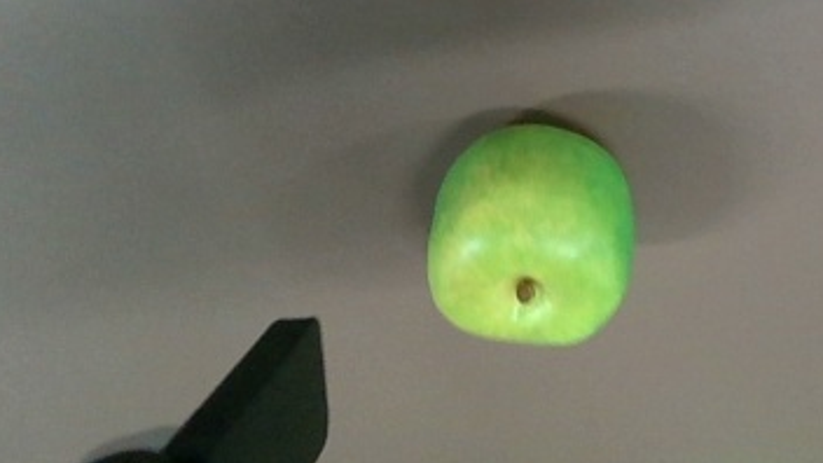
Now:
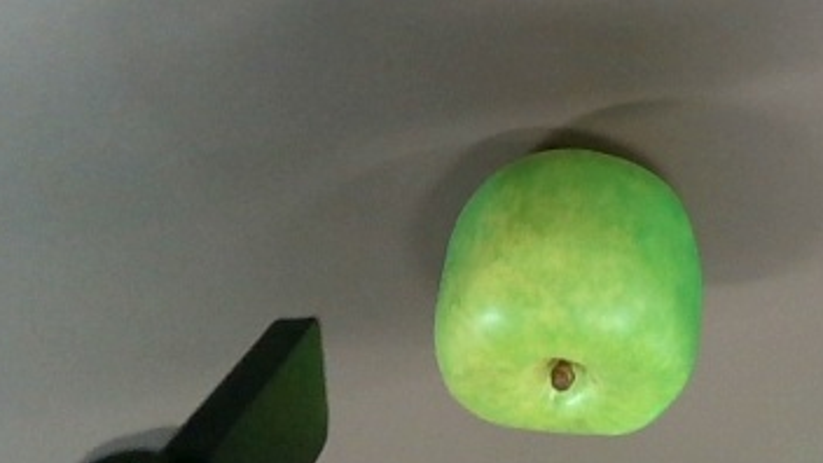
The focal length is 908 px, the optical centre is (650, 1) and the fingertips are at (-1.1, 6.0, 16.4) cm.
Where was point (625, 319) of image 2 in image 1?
[577, 246]
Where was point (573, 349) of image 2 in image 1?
[536, 269]
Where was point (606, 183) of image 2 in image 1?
[566, 149]
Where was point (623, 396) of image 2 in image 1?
[571, 309]
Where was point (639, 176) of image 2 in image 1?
[591, 146]
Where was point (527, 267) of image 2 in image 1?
[506, 204]
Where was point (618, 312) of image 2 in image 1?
[572, 241]
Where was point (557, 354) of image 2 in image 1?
[524, 272]
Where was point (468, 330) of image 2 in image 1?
[457, 250]
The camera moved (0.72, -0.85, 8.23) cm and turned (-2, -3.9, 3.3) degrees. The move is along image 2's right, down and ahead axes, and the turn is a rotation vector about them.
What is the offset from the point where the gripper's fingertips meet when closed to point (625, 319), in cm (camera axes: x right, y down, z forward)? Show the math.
Match in image 1: (577, 246)
Lens distortion: small
Corrected for the turn = (577, 246) rotated by (2, 3.9, -3.3) degrees = (652, 214)
Disparity in y = 214 − 319 = -105 px
Pixels from centre = 214 − 1 = 213 px
Depth = (focal length × move down − pixels from centre × move ahead) ÷ disparity = (908 × (-0.85) − 213 × 8.23) ÷ (-105) = (-771.8 − 1752.99) ÷ (-105) = -2524.79 ÷ (-105) = 24.0 cm
Right of the camera = (x − centre x) × depth ÷ focal length = (625 − 650) × 24.0 ÷ 908 = -0.7 cm
Down from the camera = (y − centre y) × depth ÷ focal length = (319 − 1) × 24.0 ÷ 908 = 8.4 cm
Offset = (right, down, depth) − fingertips = (-0.7, 8.4, 24.0) − (-1.1, 6.0, 16.4) = (0.4, 2.4, 7.6) cm
If I closed now, would that point be between the fingertips? no
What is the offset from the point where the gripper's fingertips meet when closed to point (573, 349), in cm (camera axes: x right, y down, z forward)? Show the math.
Match in image 1: (536, 269)
Lens distortion: small
Corrected for the turn = (536, 269) rotated by (2, 3.9, -3.3) degrees = (614, 238)
Disparity in y = 238 − 349 = -111 px
Pixels from centre = 238 − 1 = 237 px
Depth = (focal length × move down − pixels from centre × move ahead) ÷ disparity = (908 × (-0.85) − 237 × 8.23) ÷ (-111) = (-771.8 − 1950.51) ÷ (-111) = -2722.31 ÷ (-111) = 24.5 cm
Right of the camera = (x − centre x) × depth ÷ focal length = (573 − 650) × 24.5 ÷ 908 = -2.1 cm
Down from the camera = (y − centre y) × depth ÷ focal length = (349 − 1) × 24.5 ÷ 908 = 9.4 cm
Offset = (right, down, depth) − fingertips = (-2.1, 9.4, 24.5) − (-1.1, 6.0, 16.4) = (-1.0, 3.4, 8.1) cm
If I closed now, would that point be between the fingertips? no
